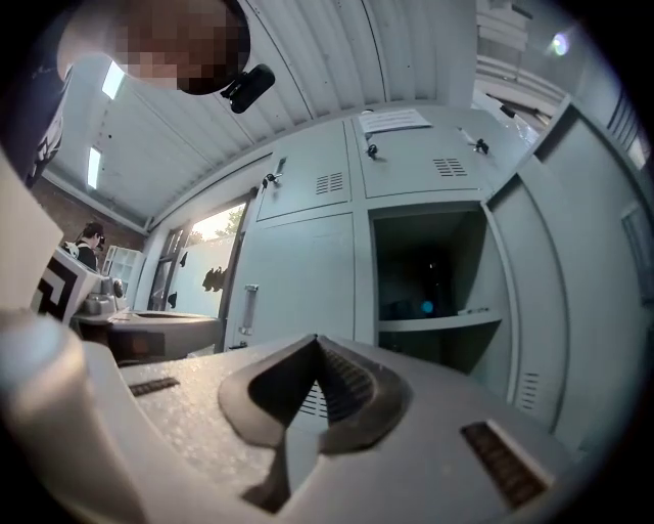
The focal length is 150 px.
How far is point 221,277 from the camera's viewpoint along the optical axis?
4.785 ft

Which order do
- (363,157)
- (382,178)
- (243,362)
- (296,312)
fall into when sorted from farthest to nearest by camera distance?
(363,157)
(382,178)
(296,312)
(243,362)

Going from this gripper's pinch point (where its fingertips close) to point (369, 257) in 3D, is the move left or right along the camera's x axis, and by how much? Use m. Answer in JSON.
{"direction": "right", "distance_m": 0.092}

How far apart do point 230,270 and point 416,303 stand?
145.0cm

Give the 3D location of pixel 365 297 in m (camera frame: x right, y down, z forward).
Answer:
(0.073, 0.057, 0.238)

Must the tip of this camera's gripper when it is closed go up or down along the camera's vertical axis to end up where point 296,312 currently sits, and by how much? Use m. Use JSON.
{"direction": "down", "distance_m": 0.038}

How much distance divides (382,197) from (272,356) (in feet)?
1.054

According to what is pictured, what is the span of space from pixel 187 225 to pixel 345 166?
3161 millimetres

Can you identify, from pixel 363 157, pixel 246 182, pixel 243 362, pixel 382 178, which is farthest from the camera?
pixel 246 182

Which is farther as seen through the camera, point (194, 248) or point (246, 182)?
point (194, 248)

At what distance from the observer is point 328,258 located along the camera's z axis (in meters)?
0.285

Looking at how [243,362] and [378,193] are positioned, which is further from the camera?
[378,193]

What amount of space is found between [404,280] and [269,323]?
1.415 ft

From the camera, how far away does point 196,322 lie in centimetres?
11.6

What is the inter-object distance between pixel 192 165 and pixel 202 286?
163.1 cm

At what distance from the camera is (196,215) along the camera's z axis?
7.110 ft

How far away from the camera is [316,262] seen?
0.291 m

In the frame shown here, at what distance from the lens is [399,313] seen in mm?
446

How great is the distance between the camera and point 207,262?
1.651 m

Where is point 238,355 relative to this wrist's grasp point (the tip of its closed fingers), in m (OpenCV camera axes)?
(-0.038, -0.001, -0.034)

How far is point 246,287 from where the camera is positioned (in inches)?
13.05

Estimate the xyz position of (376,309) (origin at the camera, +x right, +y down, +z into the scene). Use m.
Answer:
(0.089, 0.075, 0.230)

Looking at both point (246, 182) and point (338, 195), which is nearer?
point (338, 195)

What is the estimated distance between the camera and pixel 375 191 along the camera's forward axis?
0.299 meters

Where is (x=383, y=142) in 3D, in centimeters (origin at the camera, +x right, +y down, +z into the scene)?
(17.4, -32.5, 34.3)

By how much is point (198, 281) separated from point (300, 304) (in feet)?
6.457

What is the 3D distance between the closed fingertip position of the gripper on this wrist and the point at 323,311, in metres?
0.151
